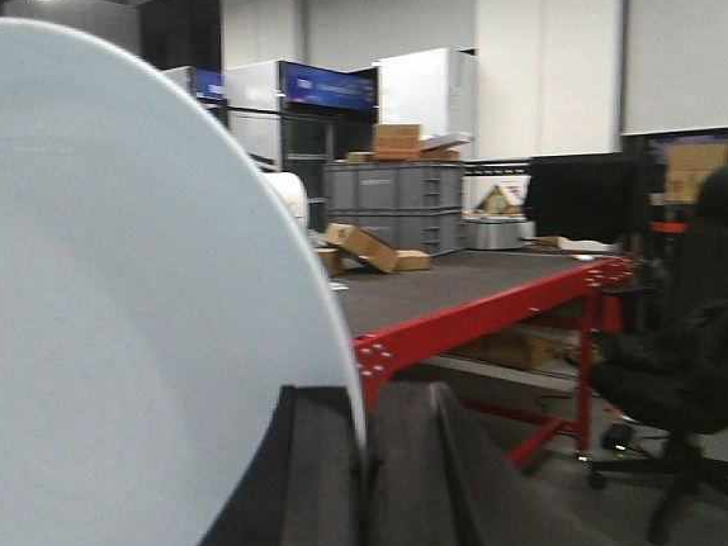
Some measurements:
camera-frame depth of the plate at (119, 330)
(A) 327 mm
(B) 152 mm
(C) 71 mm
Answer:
(B) 152 mm
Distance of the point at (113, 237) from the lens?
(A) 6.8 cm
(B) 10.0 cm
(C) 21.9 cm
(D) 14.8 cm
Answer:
(D) 14.8 cm
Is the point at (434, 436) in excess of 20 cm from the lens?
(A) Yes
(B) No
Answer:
(B) No
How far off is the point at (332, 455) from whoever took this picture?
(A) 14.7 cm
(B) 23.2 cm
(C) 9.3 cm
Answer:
(C) 9.3 cm
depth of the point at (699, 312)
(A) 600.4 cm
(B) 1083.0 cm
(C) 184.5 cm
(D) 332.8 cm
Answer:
(C) 184.5 cm
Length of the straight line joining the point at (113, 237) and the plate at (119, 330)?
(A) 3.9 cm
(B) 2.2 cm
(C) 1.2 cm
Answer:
(B) 2.2 cm
